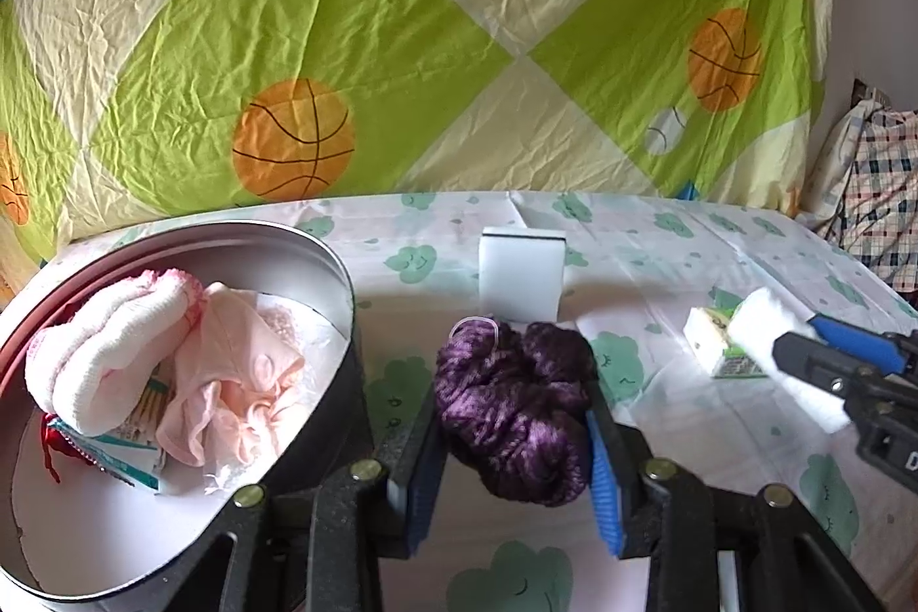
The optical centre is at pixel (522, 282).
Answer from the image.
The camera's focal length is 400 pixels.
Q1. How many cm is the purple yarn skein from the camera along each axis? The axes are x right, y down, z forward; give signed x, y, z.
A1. 0.0, 2.7, 9.6

